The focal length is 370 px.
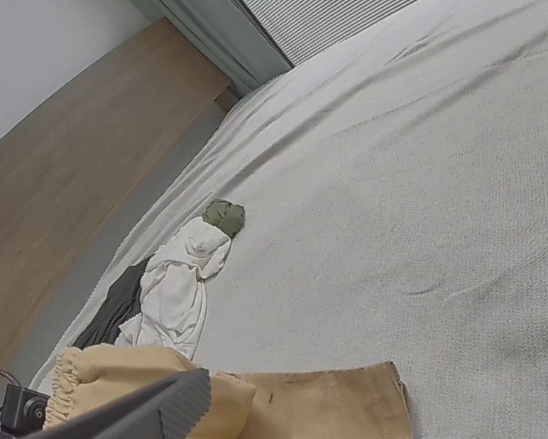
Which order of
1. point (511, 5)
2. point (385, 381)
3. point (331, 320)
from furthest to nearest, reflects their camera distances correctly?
point (511, 5) > point (331, 320) > point (385, 381)

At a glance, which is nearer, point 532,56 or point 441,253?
point 441,253

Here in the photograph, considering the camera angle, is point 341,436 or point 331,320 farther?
point 331,320

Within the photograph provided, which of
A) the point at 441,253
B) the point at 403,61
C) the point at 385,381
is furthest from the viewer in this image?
the point at 403,61

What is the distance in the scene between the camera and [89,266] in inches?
42.31

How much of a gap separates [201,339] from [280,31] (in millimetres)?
1234

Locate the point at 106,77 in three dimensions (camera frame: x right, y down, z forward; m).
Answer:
(-0.593, -0.465, 1.204)

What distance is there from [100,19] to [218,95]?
553 mm

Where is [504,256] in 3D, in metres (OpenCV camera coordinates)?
(0.156, 0.028, 0.220)

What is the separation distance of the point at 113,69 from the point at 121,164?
1.132ft

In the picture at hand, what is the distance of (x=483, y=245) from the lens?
241mm

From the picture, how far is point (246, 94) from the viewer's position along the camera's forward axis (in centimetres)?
148.7

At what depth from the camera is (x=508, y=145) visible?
28.0 centimetres

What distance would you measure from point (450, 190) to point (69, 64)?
1350 mm

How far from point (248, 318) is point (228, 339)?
0.034 meters

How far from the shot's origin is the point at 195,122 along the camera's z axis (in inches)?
55.81

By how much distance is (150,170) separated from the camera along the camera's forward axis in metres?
1.234

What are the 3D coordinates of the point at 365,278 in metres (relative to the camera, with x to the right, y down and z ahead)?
(0.079, 0.053, 0.318)

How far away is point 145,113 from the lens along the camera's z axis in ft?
4.157

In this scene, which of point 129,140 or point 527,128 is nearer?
point 527,128

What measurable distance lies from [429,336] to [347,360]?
71mm

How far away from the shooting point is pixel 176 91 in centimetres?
135.6

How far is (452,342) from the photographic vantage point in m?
0.213
